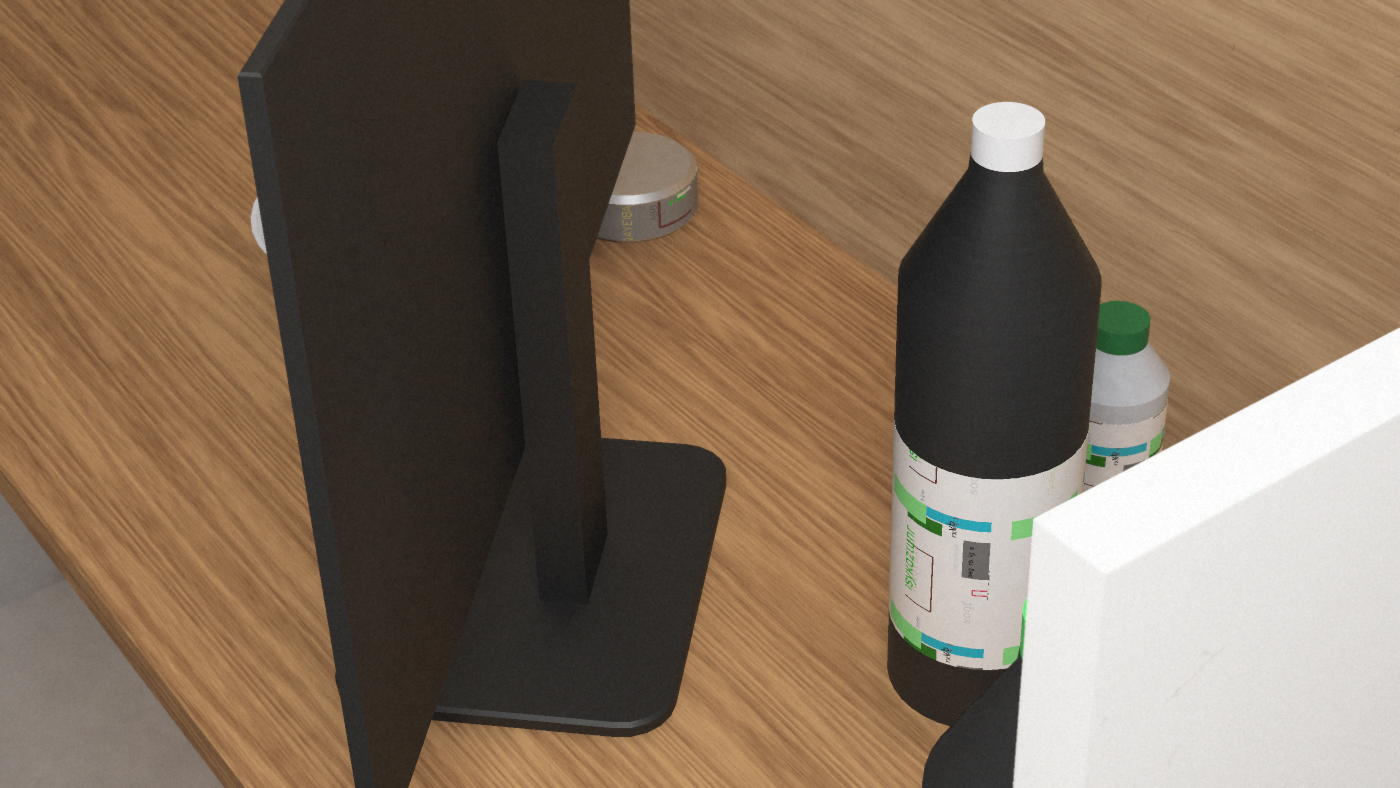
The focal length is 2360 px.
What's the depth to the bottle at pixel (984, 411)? Roughly 1.014 m
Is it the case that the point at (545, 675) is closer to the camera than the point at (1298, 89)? Yes
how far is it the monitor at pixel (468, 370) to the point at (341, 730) Roughly 0.225 m
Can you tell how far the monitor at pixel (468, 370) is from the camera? Roughly 1.017 m
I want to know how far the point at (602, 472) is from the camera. Roughly 1.208 m
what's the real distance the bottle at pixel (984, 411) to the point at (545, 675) Roughly 0.275 m
